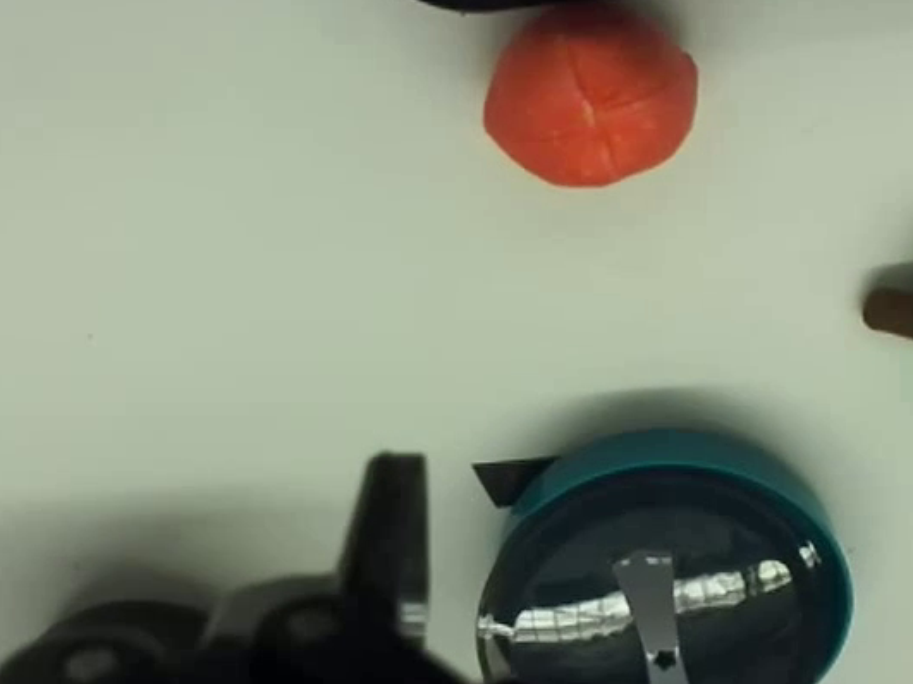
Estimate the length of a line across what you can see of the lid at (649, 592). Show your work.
True size ≈ 10.9 cm
Edge pixels: (514, 520), (814, 681)
Size in the image = √((814 − 514)² + (681 − 520)²) = 340 px
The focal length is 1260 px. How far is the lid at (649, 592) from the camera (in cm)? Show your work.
Distance = focal length × true size ÷ size in the image = 1260 × 10.9 ÷ 340 = 40.4 cm
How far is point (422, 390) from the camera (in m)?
0.394
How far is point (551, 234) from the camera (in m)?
0.365
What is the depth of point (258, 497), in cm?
42.0
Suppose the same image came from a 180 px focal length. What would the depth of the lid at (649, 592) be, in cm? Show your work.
Distance = focal length × true size ÷ size in the image = 180 × 10.9 ÷ 340 = 5.8 cm
